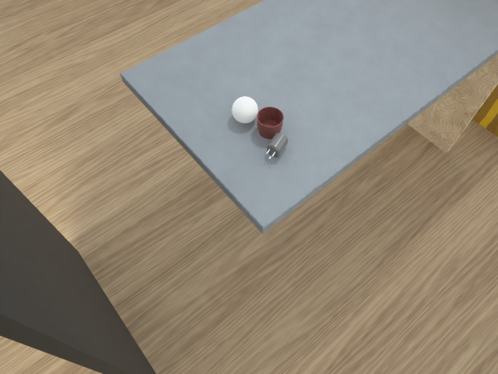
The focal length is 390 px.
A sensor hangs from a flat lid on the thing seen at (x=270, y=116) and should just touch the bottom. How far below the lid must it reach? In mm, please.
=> 37mm
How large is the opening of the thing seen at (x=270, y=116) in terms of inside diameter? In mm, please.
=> 53mm
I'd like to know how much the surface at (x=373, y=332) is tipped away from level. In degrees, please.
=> 0 deg
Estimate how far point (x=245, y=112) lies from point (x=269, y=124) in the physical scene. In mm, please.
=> 64mm
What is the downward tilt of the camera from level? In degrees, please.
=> 59 deg
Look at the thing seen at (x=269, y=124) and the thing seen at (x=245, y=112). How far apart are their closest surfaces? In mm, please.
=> 6mm
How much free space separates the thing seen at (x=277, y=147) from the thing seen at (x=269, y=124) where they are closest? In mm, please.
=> 5mm
